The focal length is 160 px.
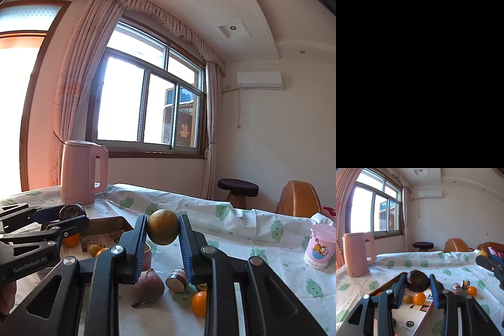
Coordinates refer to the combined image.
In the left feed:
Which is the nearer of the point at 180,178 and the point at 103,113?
the point at 103,113

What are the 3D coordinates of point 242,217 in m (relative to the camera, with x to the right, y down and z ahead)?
(0.209, 0.135, 0.393)

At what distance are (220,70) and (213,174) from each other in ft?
6.182

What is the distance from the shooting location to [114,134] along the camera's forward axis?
1.439m

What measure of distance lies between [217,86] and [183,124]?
97.2 centimetres

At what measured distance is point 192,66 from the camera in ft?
7.248

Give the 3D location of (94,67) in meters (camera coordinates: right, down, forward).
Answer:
(-0.558, -0.791, 0.958)

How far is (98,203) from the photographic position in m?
0.510

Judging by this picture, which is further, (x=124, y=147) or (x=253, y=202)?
(x=253, y=202)

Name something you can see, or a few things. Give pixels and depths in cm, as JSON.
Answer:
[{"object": "yellow-green round fruit", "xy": [163, 227], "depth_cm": 10.3}, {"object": "lone small orange", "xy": [198, 302], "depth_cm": 15.2}, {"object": "purplish wrinkled fruit", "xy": [148, 285], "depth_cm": 16.2}]

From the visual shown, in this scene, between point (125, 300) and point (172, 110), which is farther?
point (172, 110)

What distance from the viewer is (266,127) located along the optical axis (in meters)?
2.067

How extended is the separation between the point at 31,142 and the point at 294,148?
9.809ft

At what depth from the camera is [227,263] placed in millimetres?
64

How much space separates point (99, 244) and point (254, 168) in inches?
96.76

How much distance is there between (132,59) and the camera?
1353 millimetres

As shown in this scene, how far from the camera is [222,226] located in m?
0.391

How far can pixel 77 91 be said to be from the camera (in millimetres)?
908
